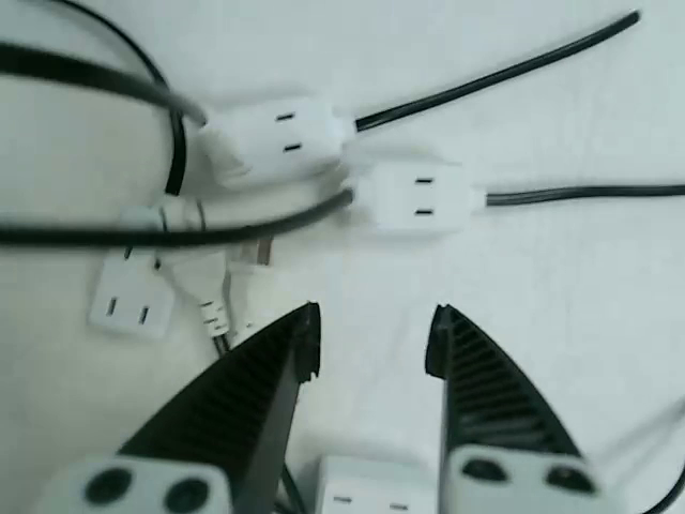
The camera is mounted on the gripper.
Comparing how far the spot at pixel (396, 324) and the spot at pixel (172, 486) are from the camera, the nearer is the spot at pixel (172, 486).
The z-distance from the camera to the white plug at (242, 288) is 7.9 inches.
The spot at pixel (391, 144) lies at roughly 7.9 inches from the camera.
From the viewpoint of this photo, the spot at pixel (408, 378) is 8.0 inches away.
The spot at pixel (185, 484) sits 2.9 inches from the camera.
